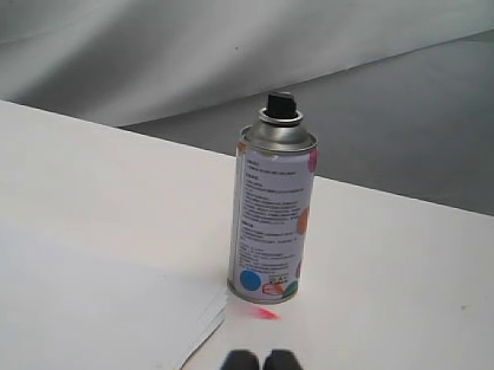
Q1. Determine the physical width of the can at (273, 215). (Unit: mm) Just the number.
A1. 57

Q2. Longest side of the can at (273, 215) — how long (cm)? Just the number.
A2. 16.4

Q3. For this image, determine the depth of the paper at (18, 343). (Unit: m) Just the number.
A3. 0.401

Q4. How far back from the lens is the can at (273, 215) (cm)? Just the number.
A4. 42.7

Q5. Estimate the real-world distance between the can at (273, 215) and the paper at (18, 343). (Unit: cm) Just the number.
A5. 19.9

